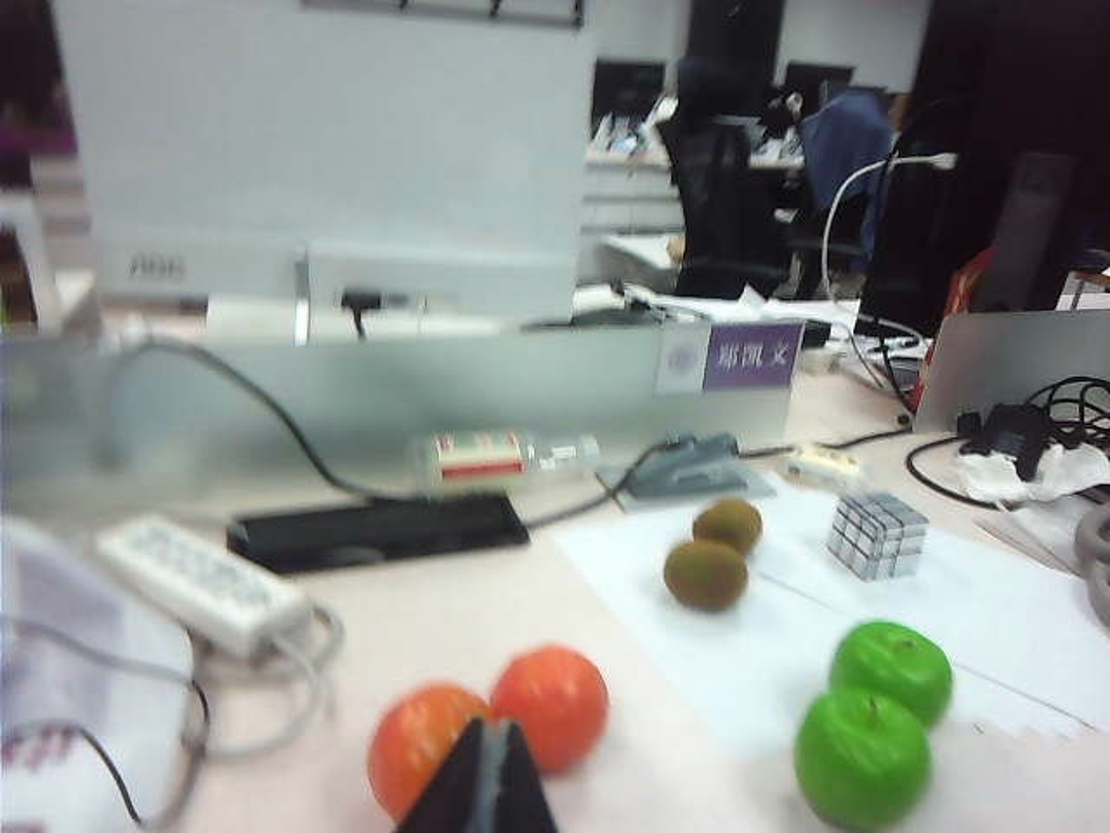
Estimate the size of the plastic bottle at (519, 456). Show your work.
True size ≈ 19.4 cm
Opposite edges: (418, 462), (598, 453)
Size in pixels = √((598 − 418)² + (462 − 453)²) = 180 px
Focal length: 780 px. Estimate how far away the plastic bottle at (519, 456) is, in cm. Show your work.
Distance from the camera = focal length × true size / size in pixels = 780 × 19.4 / 180 = 84.1 cm
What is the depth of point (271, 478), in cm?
78.8
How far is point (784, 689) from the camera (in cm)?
58.7
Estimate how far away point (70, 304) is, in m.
1.073
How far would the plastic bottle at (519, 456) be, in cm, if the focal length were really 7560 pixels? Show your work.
Distance from the camera = focal length × true size / size in pixels = 7560 × 19.4 / 180 = 814.8 cm
